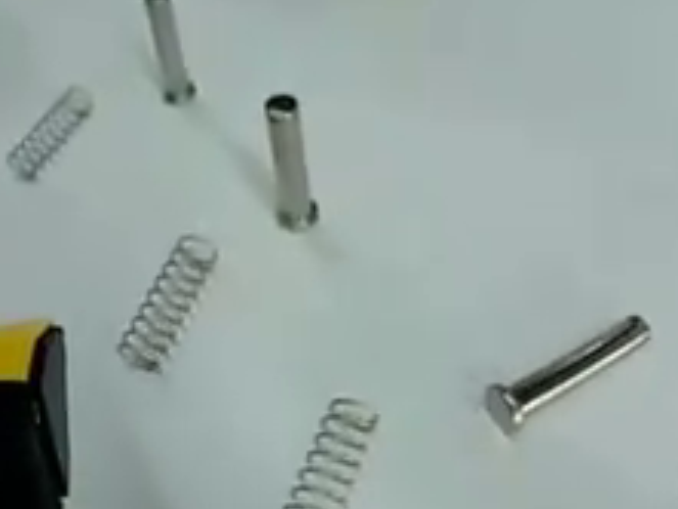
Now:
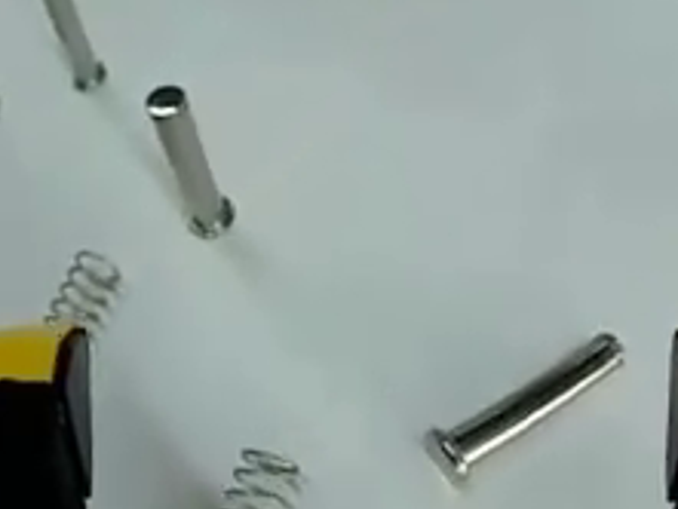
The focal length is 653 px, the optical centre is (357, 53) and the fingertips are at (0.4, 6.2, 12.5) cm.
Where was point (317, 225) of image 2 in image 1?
[391, 223]
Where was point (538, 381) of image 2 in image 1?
[583, 347]
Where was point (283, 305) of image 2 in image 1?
[363, 286]
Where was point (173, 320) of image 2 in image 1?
[263, 298]
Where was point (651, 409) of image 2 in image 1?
[677, 403]
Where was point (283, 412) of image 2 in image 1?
[362, 374]
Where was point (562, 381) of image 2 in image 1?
[603, 348]
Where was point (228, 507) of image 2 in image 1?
[318, 448]
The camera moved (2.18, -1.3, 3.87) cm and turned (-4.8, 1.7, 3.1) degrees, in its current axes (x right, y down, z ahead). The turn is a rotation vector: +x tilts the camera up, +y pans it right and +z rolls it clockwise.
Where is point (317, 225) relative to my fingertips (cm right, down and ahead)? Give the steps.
In image 1: (391, 223)
Lens distortion: small
Corrected for the turn = (391, 223) rotated by (4.8, -1.7, -3.1) degrees = (379, 164)
Shift in x = 379 - 317 = 62 px
Pixels from centre = 379 - 357 = 22 px
Depth = (focal length · move right - pixels from centre · move ahead) / shift = (653 · 2.18 - 22 · 3.87) / 62 = (1423.54 - 85.14) / 62 = 1338.4 / 62 = 21.6 cm
Right of the camera = (x - centre x) · depth / focal length = (317 - 357) · 21.6 / 653 = -1.3 cm
Down from the camera = (y - centre y) · depth / focal length = (225 - 53) · 21.6 / 653 = 5.7 cm
Offset = (right, down, depth) - fingertips = (-1.3, 5.7, 21.6) - (0.4, 6.2, 12.5) = (-1.7, -0.5, 9.1) cm
Would closing now pinch that exact spot? no
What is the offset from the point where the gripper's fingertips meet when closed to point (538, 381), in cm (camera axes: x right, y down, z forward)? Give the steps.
In image 1: (583, 347)
Lens distortion: significant, but it mostly cancels in the depth
Corrected for the turn = (583, 347) rotated by (4.8, -1.7, -3.1) degrees = (568, 270)
Shift in y = 270 - 381 = -111 px
Pixels from centre = 270 - 53 = 217 px
Depth = (focal length · move down - pixels from centre · move ahead) / shift = (653 · (-1.3) - 217 · 3.87) / (-111) = (-848.9 - 839.79) / (-111) = -1688.69 / (-111) = 15.2 cm
Right of the camera ≈ 4.8 cm
Down from the camera ≈ 8.7 cm
Offset = (right, down, depth) - fingertips = (4.8, 8.7, 15.2) - (0.4, 6.2, 12.5) = (4.4, 2.5, 2.7) cm
Would closing now pinch that exact spot? no
